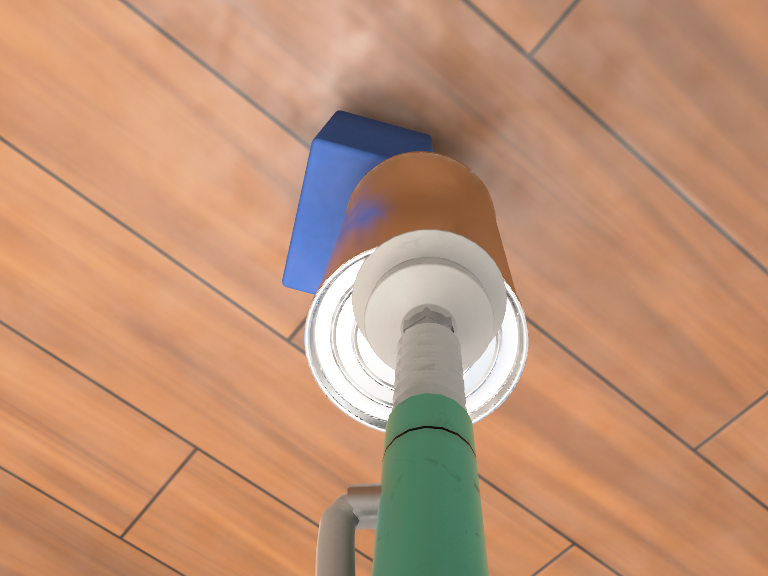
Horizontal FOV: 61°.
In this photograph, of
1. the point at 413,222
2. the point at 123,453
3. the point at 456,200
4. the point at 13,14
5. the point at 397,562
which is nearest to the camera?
the point at 397,562

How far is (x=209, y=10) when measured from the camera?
1.222 ft

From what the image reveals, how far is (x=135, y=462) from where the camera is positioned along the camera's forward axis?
507 millimetres

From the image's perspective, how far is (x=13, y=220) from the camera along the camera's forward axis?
432 mm

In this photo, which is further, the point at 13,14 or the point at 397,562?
the point at 13,14

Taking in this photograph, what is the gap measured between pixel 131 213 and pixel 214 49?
12.0 centimetres

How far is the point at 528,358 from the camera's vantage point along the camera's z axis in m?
0.450

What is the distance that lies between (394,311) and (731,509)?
43.7cm

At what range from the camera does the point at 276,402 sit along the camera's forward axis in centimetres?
47.7

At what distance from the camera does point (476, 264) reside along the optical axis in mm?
183

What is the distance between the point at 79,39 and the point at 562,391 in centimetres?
38.0

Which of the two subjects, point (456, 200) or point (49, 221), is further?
point (49, 221)

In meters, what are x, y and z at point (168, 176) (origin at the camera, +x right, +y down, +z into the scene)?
(-0.136, -0.070, 0.413)

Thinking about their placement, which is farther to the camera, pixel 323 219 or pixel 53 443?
pixel 53 443

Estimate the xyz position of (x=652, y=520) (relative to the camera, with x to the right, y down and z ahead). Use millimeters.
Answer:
(204, 177, 500)

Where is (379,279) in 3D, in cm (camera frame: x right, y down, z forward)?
(-0.1, -0.2, 18.1)

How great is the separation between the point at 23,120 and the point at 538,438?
0.402 metres

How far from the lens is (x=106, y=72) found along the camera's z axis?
15.34 inches

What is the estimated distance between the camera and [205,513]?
1.719ft

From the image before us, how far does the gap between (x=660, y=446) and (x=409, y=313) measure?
0.371 m

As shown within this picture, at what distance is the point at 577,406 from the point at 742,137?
203mm

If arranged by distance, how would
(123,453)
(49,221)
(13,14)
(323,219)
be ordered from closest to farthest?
1. (323,219)
2. (13,14)
3. (49,221)
4. (123,453)

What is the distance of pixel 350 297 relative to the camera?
0.643 ft
